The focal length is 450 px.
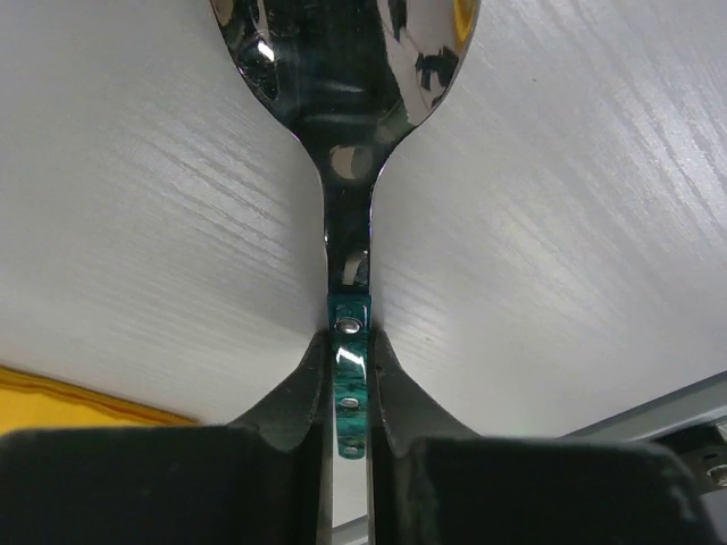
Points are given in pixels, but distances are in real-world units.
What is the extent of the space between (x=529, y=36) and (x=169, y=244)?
0.09 m

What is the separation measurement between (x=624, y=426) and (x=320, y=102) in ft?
0.65

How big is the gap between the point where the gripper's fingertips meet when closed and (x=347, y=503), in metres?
0.16

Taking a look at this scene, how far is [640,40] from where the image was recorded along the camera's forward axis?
0.08 metres

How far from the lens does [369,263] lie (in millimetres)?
113

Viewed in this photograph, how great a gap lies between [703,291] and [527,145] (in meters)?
0.09

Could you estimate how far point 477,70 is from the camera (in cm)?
8.4

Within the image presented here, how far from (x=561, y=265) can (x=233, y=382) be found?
0.12 metres

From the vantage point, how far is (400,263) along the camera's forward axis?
120mm

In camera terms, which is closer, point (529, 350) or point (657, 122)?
point (657, 122)

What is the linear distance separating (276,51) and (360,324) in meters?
0.07

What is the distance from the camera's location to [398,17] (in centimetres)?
7.3

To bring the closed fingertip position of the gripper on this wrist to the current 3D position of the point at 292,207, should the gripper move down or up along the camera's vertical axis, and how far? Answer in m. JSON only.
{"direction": "up", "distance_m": 0.036}

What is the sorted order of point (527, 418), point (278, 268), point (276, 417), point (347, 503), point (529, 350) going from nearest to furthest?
1. point (276, 417)
2. point (278, 268)
3. point (529, 350)
4. point (527, 418)
5. point (347, 503)

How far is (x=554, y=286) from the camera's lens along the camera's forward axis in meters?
0.13

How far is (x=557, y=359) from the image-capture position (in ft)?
0.53

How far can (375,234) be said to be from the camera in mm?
112

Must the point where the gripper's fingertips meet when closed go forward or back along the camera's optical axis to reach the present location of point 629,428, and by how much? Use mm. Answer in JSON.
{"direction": "forward", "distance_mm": 48}

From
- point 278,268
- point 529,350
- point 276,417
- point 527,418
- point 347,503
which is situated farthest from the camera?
point 347,503

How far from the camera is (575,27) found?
80 mm

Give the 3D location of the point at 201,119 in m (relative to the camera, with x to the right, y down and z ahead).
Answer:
(-0.032, -0.031, 0.088)

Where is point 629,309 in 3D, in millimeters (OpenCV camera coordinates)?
(86, 11, 142)

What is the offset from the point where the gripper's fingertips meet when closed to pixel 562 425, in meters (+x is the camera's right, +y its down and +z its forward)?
(0.095, 0.048, 0.054)

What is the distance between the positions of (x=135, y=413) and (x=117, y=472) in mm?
156

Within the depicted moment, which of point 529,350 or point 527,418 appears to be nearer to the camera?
point 529,350

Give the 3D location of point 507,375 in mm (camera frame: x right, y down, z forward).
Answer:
(54, 37, 166)

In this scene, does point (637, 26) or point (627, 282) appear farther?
point (627, 282)
